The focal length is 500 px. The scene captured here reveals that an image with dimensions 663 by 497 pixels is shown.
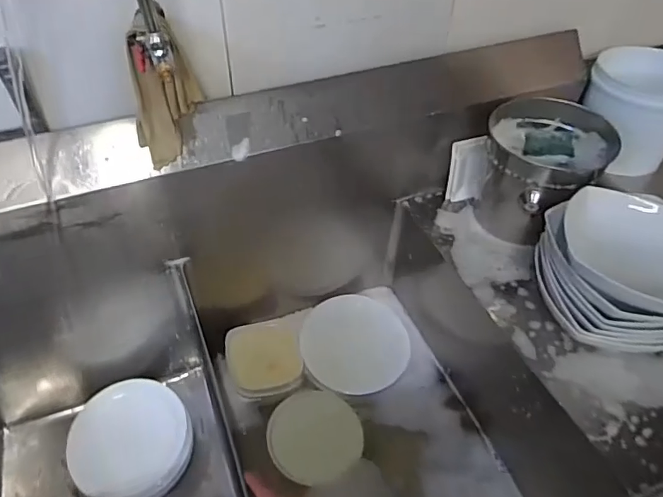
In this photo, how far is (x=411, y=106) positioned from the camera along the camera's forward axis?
0.857 m

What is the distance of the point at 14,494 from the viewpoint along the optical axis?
89.9 centimetres

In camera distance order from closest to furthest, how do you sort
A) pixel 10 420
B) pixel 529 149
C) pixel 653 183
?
pixel 529 149 < pixel 10 420 < pixel 653 183

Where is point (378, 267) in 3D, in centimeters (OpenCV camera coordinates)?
(10.6, 4.3, 116.6)

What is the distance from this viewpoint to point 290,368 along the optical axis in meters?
1.000

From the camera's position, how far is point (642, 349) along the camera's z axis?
76.6 cm

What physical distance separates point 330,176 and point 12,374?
2.505 feet

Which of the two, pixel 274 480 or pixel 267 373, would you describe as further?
pixel 267 373

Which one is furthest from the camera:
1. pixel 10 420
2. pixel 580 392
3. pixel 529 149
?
pixel 10 420

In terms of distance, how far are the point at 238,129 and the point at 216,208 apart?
27.8cm

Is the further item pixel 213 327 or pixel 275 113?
pixel 213 327

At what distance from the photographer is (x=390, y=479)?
877mm

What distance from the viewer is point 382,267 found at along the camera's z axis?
3.814ft

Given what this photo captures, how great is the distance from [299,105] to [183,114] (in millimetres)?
188

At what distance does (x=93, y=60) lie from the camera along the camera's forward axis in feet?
2.230

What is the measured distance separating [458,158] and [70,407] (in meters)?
0.958

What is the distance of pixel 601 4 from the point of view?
0.956 m

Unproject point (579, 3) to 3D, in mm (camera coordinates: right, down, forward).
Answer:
(457, -455, 966)

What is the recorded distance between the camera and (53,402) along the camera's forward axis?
40.55 inches

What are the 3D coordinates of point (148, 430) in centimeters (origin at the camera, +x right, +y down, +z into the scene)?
(-35.4, 35.2, 94.7)

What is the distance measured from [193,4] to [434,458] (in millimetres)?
855

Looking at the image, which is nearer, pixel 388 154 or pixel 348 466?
pixel 348 466

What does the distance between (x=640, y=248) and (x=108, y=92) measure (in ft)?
2.673
